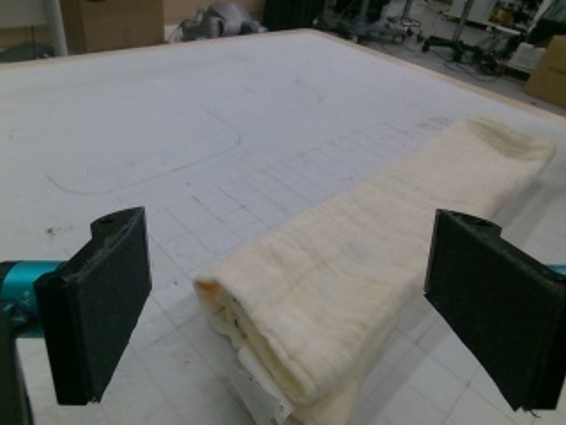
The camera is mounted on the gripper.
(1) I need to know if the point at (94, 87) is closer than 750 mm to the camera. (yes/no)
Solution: yes
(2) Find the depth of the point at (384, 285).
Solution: 6.9 in
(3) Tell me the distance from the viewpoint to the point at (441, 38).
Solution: 132.8 in
